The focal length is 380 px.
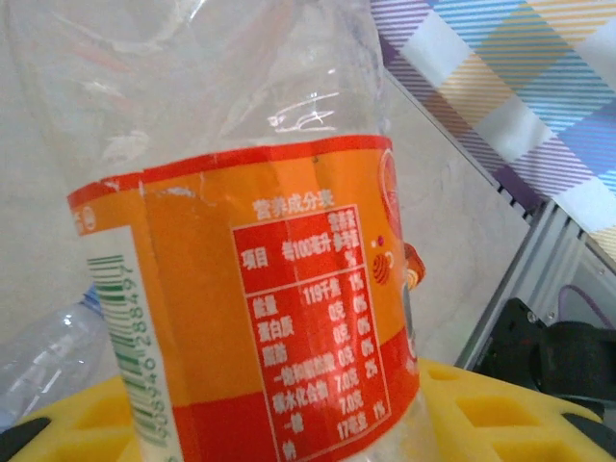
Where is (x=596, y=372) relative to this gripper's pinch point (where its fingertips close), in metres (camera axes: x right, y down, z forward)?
(0.268, 0.094, 0.250)

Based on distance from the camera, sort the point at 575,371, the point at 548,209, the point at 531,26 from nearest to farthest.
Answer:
the point at 575,371 → the point at 531,26 → the point at 548,209

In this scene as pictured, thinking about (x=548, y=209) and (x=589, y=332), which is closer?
(x=589, y=332)

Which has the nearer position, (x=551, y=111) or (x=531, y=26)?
(x=531, y=26)

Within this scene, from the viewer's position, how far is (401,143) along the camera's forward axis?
0.54m

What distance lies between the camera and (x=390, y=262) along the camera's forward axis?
6.3 centimetres

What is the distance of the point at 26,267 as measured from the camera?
1.091ft

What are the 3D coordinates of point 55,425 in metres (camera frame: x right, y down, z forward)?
(-0.039, 0.031, 0.060)

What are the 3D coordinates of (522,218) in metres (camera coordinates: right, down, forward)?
(0.342, -0.022, 0.583)

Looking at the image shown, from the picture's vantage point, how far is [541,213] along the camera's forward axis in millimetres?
611

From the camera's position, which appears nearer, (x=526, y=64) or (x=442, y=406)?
(x=442, y=406)

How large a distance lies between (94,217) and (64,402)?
0.120ft

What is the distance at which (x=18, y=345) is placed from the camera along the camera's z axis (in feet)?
0.97

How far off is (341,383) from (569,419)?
39mm

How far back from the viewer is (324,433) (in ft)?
0.17

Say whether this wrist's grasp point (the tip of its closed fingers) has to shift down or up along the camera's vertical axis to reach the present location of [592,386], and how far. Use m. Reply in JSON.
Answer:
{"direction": "down", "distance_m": 0.105}

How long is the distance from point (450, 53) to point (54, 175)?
563 mm

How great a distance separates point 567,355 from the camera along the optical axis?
0.36m

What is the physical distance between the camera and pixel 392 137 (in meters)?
0.54

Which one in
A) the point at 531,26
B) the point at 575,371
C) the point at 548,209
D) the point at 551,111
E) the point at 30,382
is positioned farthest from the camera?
the point at 548,209

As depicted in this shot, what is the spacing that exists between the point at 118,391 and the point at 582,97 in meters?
0.64

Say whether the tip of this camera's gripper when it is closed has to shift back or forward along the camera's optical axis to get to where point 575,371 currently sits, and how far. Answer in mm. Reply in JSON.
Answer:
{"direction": "forward", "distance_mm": 258}

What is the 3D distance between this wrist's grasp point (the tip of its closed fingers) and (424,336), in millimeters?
398

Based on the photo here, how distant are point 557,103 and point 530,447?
0.61 meters

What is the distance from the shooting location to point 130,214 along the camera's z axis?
0.05 m

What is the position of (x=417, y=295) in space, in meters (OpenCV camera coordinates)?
(0.142, 0.079, 0.467)

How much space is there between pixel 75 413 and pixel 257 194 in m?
0.05
